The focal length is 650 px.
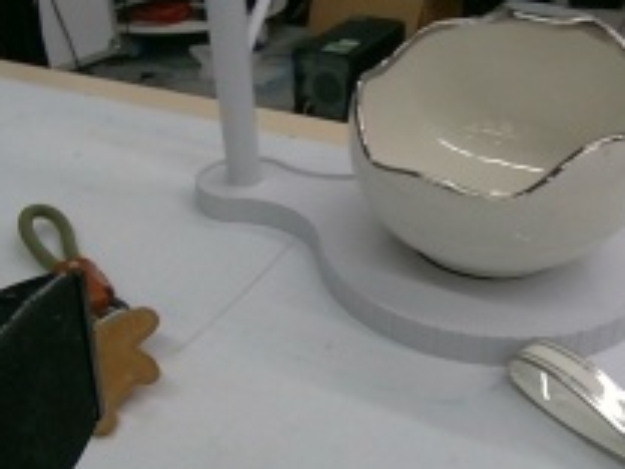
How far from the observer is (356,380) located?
0.263m

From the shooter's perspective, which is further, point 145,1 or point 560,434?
point 145,1

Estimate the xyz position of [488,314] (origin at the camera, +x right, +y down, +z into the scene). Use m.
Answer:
(0.076, 0.034, 0.276)

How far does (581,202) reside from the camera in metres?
0.248

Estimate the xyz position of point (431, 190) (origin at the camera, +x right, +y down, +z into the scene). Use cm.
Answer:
(4.7, -1.7, 25.7)

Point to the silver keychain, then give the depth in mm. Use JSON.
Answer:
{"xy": [617, 428], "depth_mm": 231}

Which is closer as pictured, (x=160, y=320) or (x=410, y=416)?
(x=410, y=416)

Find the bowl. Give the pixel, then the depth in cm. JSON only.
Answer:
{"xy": [506, 133], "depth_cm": 34.0}

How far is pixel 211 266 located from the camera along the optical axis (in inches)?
13.26

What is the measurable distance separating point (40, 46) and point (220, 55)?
1280 mm

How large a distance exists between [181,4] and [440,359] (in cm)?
288.9

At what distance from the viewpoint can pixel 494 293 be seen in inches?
11.36

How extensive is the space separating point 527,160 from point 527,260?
0.282 ft

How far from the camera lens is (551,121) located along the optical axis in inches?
12.66

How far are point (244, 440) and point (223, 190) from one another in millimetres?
175

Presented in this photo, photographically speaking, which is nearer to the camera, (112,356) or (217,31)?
(112,356)

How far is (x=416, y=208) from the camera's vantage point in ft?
0.874

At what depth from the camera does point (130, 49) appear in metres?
2.776

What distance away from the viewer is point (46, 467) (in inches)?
3.01
